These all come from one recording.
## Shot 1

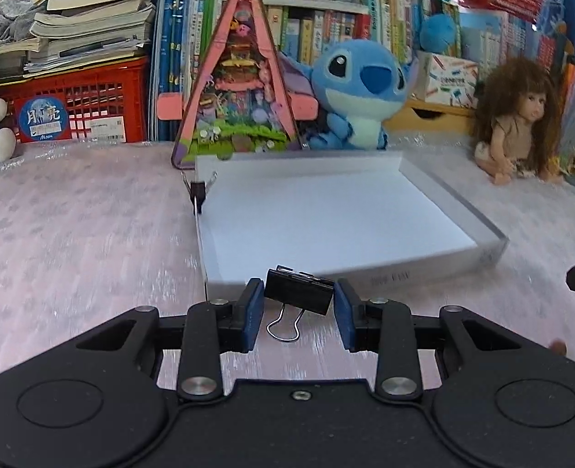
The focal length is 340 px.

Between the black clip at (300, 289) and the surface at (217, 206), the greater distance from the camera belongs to the surface at (217, 206).
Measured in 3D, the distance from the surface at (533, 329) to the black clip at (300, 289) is 251mm.
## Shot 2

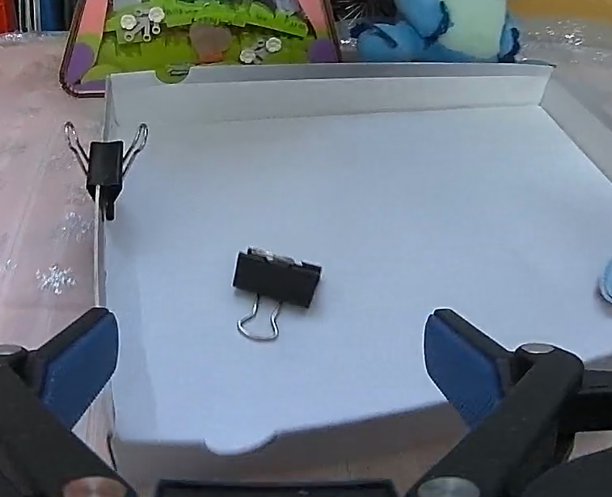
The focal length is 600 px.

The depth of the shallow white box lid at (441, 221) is 303mm.
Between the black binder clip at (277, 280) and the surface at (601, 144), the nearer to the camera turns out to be the black binder clip at (277, 280).
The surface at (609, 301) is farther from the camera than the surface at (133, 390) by 58mm.
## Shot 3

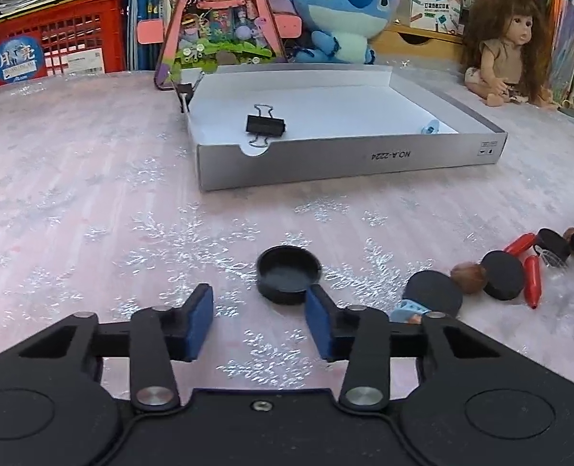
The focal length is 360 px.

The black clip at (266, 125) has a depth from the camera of 308mm.
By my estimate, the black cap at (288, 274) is 183mm from the camera.
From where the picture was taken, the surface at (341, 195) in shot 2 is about 310mm away.
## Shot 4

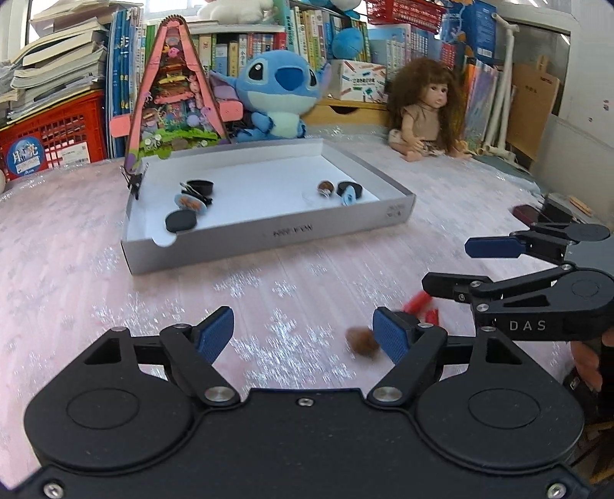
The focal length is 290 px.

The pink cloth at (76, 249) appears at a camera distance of 227mm.
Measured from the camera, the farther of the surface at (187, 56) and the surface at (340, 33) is the surface at (340, 33).
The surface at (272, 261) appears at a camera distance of 248mm.
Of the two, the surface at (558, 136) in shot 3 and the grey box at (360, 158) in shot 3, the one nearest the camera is the grey box at (360, 158) in shot 3.
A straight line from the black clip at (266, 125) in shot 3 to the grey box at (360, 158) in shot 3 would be 95mm long.
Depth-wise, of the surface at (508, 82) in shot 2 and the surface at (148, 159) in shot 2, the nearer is the surface at (148, 159) in shot 2.
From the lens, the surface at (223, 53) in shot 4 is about 483mm away.
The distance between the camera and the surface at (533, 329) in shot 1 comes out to 251mm.
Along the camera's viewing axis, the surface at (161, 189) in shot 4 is 337mm out.
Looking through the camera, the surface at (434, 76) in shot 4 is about 490mm away.
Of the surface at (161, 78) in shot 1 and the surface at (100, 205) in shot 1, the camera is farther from the surface at (161, 78) in shot 1.
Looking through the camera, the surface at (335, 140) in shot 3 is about 246mm away.
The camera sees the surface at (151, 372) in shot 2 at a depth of 217mm.
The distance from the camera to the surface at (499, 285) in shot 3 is 184mm.
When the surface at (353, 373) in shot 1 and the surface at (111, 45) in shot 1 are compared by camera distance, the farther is the surface at (111, 45) in shot 1.
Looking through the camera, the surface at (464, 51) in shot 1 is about 572mm away.
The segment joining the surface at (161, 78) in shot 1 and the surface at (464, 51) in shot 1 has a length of 600mm.
